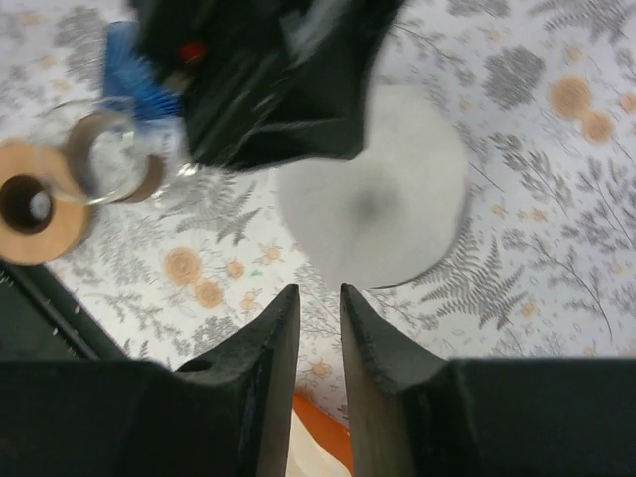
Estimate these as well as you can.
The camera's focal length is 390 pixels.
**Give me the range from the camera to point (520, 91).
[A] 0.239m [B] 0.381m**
B

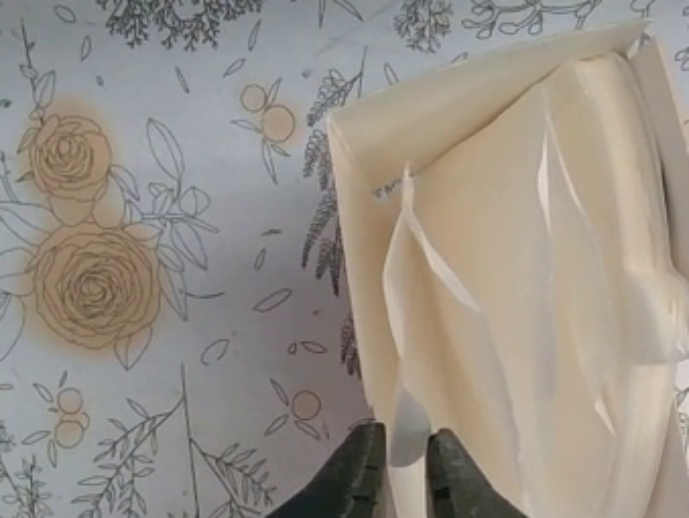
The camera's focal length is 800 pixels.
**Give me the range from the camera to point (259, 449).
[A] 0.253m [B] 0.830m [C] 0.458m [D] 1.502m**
A

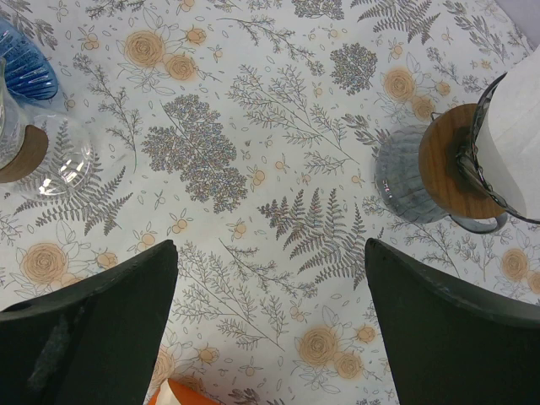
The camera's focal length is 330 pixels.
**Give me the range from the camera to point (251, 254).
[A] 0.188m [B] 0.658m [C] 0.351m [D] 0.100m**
C

